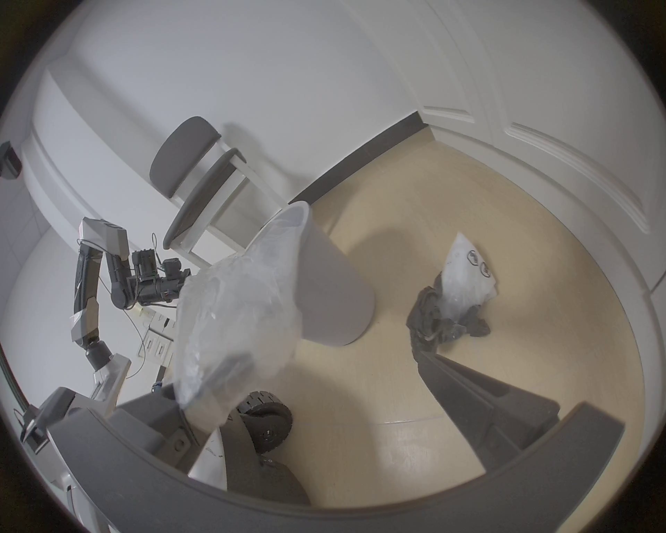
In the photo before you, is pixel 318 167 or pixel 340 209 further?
pixel 318 167

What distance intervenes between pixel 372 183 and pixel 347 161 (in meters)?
0.273

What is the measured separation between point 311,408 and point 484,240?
0.485m

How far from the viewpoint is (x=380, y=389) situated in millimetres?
263

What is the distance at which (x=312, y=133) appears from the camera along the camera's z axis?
0.735 metres

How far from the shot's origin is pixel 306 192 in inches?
38.37

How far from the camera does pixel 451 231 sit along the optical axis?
13.34 inches

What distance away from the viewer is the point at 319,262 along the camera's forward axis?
0.248 metres

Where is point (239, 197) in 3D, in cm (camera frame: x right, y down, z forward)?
(-56.8, -42.2, 98.0)

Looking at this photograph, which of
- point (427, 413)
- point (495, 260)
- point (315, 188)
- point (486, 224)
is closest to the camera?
point (427, 413)

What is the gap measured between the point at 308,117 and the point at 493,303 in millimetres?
951

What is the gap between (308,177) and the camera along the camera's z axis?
2.980 feet

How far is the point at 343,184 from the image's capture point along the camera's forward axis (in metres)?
0.872

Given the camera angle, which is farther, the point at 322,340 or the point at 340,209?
the point at 340,209

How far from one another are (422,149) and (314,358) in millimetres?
819

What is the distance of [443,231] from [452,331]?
9.28 inches

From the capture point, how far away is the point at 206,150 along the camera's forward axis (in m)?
0.639

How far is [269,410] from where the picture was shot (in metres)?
0.297

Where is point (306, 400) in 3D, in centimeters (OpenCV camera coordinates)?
(-5.6, 29.1, 33.3)

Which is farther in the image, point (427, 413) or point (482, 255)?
point (482, 255)

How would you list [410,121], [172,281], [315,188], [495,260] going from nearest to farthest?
[495,260] → [172,281] → [410,121] → [315,188]

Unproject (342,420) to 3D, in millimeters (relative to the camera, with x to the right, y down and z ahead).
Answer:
(19, 281, 264)

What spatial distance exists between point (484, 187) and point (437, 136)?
0.359m
